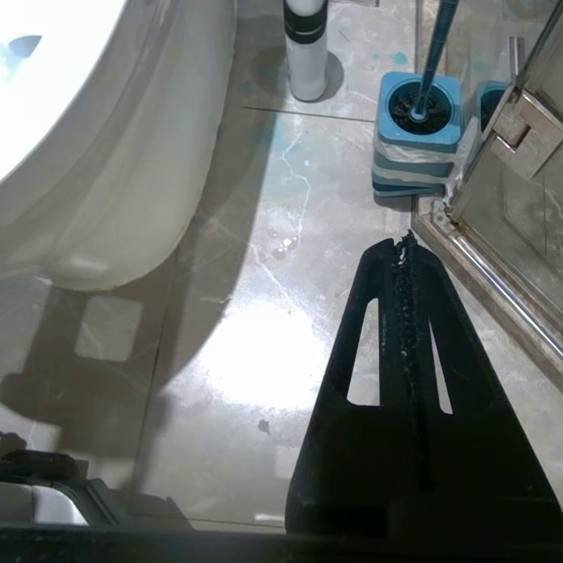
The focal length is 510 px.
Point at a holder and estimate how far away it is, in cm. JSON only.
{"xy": [417, 117], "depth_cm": 60.3}
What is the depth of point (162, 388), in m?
0.652
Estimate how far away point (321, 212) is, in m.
0.744
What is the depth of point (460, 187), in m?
0.632
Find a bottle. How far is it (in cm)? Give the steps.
Position in the image: (305, 48)
Opposite edges: (286, 51), (328, 51)
Apparent size = 328 - 286 = 42 px
Actual size ~ 5.9 cm
Distance from the camera = focal length * actual size / apparent size = 510 * 5.9 / 42 = 71.6 cm
